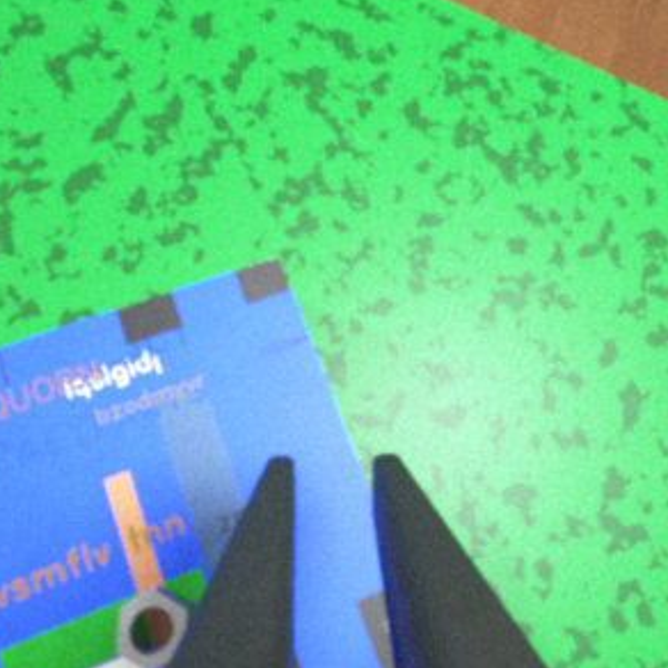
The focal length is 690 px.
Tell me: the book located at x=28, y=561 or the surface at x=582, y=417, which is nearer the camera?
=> the book located at x=28, y=561
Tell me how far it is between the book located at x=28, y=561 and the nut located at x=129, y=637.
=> roughly 3.3 cm
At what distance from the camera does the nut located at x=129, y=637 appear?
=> roughly 17.1 cm
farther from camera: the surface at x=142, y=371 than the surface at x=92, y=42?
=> no
